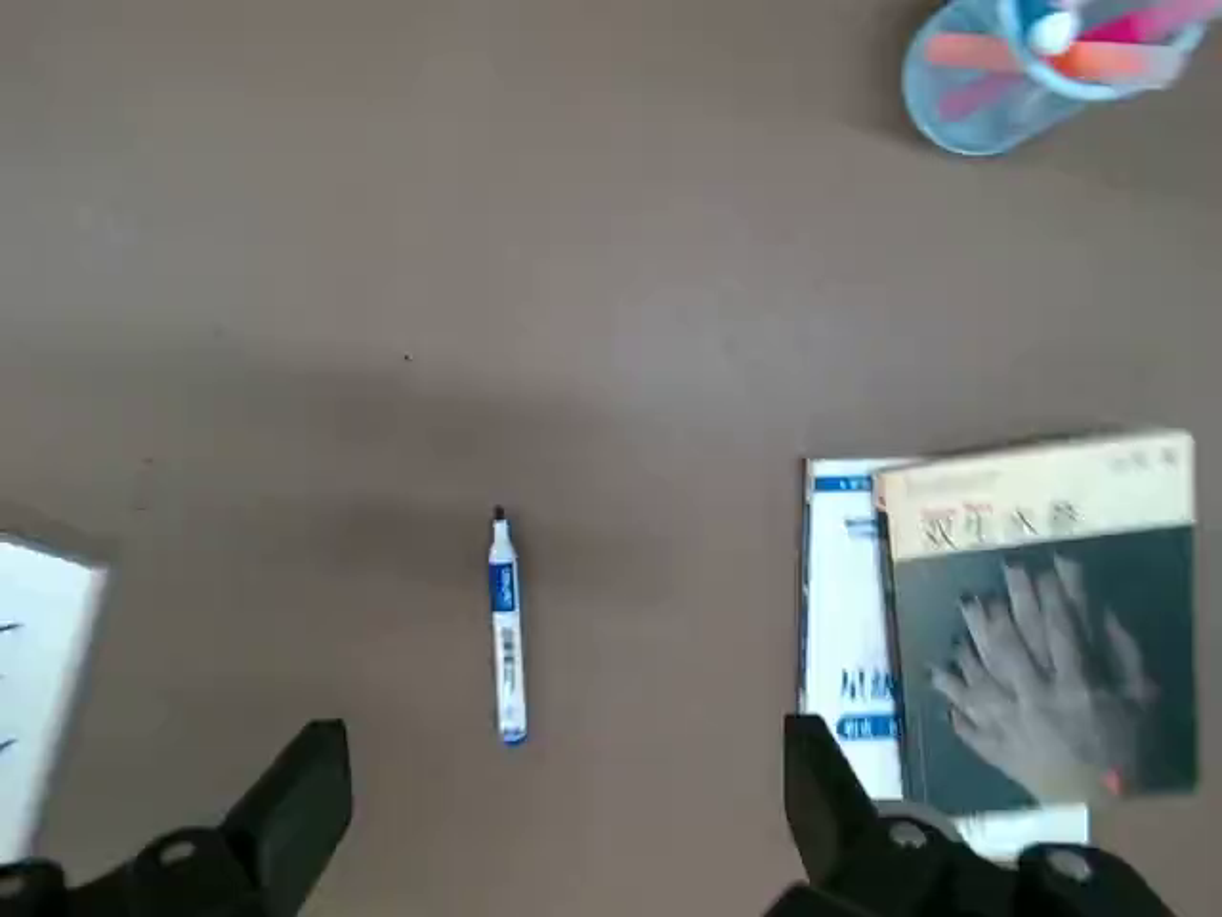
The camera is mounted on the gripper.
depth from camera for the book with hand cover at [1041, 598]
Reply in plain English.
About 40.4 centimetres from the camera.
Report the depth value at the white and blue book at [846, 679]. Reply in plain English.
It's about 42.5 centimetres away.
